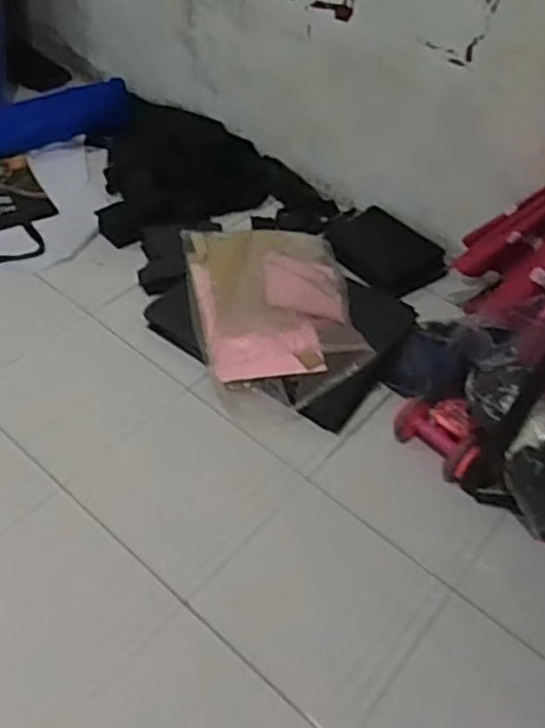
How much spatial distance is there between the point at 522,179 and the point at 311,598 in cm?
122.9

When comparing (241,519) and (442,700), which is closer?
(442,700)

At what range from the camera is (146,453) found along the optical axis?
5.765ft

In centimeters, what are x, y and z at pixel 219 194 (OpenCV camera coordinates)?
(-17.3, -56.3, 226.9)

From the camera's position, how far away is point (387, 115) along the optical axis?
206.7cm

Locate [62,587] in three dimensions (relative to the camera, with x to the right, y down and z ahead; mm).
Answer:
(-432, 458, 1464)

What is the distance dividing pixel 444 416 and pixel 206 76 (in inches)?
55.08

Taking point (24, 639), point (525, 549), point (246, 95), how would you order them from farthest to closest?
point (246, 95)
point (525, 549)
point (24, 639)

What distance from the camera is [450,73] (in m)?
1.843

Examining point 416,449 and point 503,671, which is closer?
point 503,671

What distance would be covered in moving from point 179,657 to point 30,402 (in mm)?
794

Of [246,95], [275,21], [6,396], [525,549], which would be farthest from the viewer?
[246,95]

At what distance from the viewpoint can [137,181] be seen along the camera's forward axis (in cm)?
216.5

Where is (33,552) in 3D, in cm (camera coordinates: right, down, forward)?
(-50.8, 39.9, 150.7)

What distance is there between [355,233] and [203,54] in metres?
0.786

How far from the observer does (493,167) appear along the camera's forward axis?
1938mm

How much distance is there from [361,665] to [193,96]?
6.096ft

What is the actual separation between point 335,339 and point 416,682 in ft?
2.632

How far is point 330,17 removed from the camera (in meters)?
1.948

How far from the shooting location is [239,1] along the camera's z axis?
2063 millimetres

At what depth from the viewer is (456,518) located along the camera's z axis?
1702mm

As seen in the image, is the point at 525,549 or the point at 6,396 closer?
the point at 525,549

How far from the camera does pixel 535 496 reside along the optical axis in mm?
1525
